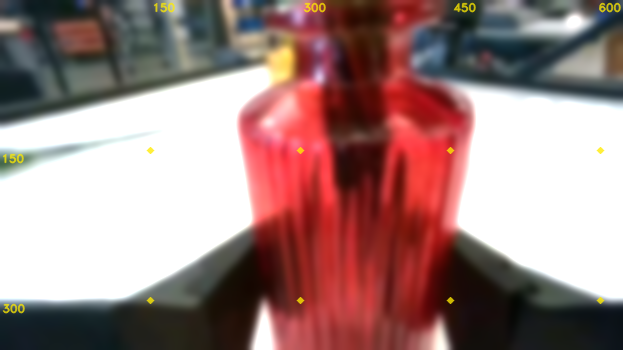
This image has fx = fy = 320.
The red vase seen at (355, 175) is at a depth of 2.4 inches.
